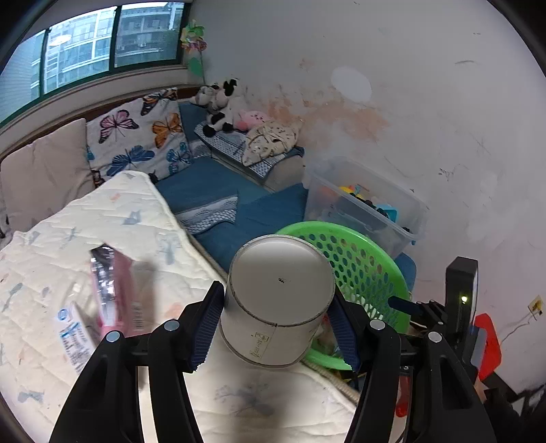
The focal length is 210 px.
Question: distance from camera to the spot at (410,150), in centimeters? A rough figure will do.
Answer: 65 centimeters.

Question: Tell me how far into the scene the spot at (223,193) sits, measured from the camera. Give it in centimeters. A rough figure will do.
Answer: 94 centimeters.

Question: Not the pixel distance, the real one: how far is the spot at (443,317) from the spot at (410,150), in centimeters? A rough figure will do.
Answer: 72 centimeters.

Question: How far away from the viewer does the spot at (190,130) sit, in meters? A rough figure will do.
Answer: 1.11 meters.

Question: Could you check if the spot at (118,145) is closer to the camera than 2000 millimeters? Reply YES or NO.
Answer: YES.

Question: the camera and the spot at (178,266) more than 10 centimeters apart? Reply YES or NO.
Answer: YES.

